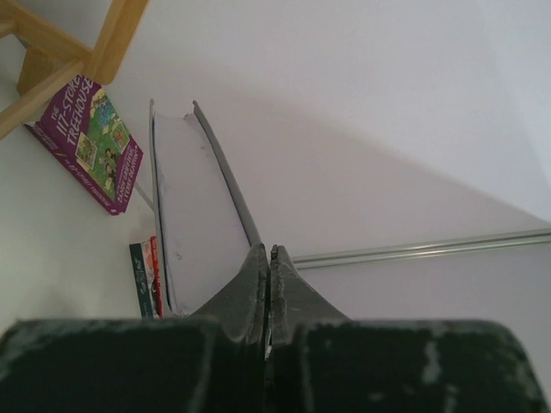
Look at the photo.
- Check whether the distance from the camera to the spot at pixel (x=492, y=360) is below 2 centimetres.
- No.
